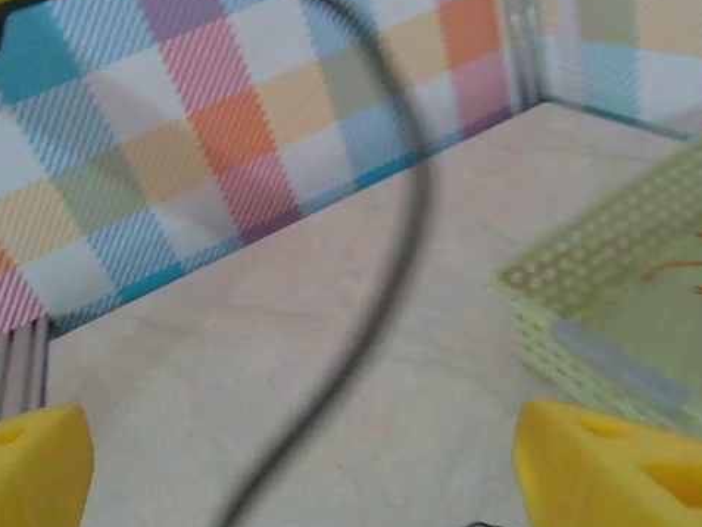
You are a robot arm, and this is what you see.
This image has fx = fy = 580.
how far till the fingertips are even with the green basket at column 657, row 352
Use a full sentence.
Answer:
The green basket at column 657, row 352 lies ahead of the gripper tips, along the gripper axis, by 24.7 centimeters.
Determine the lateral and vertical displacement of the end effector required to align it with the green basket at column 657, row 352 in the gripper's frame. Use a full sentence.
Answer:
The sideways and vertical offset from the gripper's axis to the green basket at column 657, row 352 is 24.9 centimeters right and 18.7 centimeters down.
